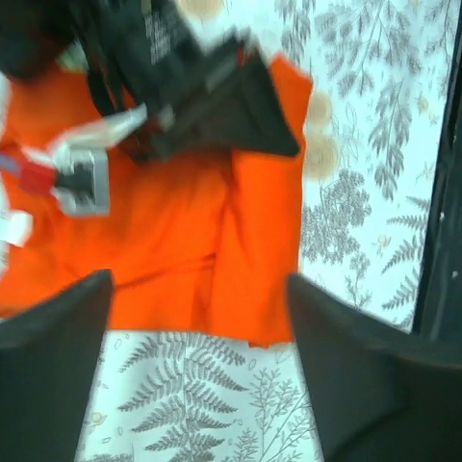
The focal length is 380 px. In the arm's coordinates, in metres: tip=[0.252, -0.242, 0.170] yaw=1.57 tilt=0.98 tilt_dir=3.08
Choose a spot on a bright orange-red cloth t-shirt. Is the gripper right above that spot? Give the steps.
Bright orange-red cloth t-shirt: pixel (196, 241)
Where the gripper would land: (182, 276)
Error right in the image ~ 0.010 m
Error up in the image ~ 0.027 m
Image right, in the arm's axes = (cos(yaw), sin(yaw)) = (cos(1.57), sin(1.57)) = (0.001, 1.000)
Image up, in the arm's axes = (-sin(yaw), cos(yaw)) = (-1.000, 0.001)
Move = error right * image right + error up * image up = 0.010 * (0.001, 1.000) + 0.027 * (-1.000, 0.001) = (-0.027, 0.010) m
New position = tip + move = (0.252, -0.242) + (-0.027, 0.010) = (0.225, -0.232) m
Length of the move = sqrt((-0.027)**2 + 0.010**2) = 0.029 m
Lined up (within 0.02 m)? 0.029 >= 0.02, so no
